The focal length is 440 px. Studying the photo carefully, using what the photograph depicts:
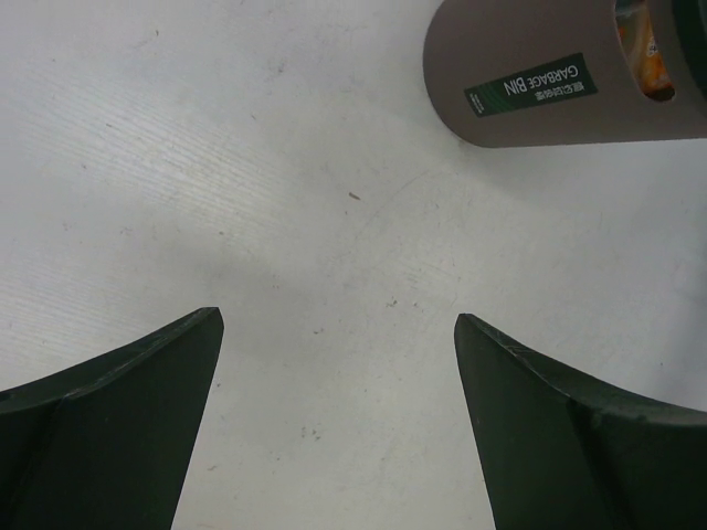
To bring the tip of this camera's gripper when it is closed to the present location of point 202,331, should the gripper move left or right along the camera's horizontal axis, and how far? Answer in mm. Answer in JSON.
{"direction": "left", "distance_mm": 40}

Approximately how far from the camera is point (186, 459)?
118mm

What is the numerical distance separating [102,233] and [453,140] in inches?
12.80

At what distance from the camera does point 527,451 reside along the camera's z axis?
9.2 centimetres

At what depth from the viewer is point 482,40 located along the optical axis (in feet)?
1.03

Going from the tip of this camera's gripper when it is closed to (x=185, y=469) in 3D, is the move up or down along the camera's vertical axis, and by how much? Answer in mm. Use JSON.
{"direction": "down", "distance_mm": 37}

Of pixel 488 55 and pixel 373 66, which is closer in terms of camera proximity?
pixel 488 55

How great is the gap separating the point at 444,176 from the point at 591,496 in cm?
39.1

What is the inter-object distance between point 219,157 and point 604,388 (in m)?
0.33

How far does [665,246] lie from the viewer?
572mm

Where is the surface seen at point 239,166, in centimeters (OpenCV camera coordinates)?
(-9.3, -8.6, 36.1)

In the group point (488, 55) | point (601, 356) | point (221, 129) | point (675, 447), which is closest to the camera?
point (675, 447)

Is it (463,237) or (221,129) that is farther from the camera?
(463,237)

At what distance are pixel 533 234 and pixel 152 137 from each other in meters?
0.39

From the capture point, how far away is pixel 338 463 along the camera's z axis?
439 millimetres

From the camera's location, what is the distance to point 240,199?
1.197 feet

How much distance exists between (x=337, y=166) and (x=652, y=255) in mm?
450

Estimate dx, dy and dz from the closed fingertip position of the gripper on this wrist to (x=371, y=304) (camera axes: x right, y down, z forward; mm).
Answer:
(25, 16, 276)

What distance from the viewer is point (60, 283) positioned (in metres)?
0.33

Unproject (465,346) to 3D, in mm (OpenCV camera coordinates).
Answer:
(37, 24, 139)

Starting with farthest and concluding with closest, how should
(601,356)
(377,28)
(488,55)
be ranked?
(601,356), (377,28), (488,55)

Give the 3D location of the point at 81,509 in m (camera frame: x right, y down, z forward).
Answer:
(-0.048, 0.043, 0.077)

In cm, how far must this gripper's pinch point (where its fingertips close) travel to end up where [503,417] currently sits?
6.3

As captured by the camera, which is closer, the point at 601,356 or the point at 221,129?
the point at 221,129

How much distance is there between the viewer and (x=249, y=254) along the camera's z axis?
0.38 meters

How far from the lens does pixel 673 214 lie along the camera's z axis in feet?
1.86

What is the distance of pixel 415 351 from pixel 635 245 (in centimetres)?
33.3
